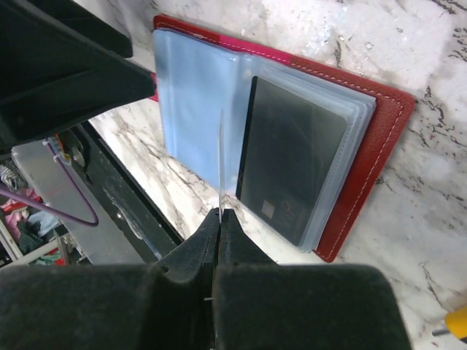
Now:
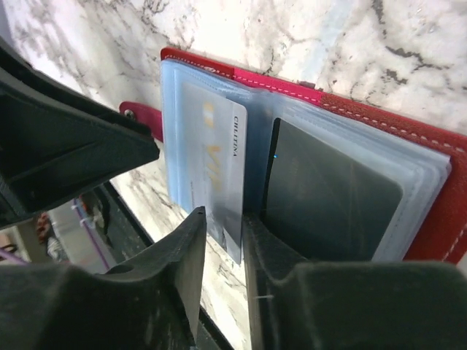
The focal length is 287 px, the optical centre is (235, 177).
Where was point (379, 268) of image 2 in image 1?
on the gripper
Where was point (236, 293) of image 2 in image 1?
hidden
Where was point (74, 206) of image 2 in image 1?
[45, 142]
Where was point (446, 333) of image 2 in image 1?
on the gripper
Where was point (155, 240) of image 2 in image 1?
[140, 183]
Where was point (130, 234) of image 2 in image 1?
[113, 174]
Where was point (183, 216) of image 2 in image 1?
[170, 167]
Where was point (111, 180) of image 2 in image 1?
[94, 125]
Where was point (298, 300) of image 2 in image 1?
on the gripper
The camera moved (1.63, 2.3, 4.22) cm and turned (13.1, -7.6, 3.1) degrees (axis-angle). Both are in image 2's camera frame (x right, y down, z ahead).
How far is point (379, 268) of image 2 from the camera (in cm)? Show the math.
Match in image 1: it moves with the camera, so can't triangulate
Estimated depth ≈ 3.3 cm
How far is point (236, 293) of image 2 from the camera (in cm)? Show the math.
Match in image 1: hidden, so can't triangulate
Estimated depth ≈ 19.7 cm
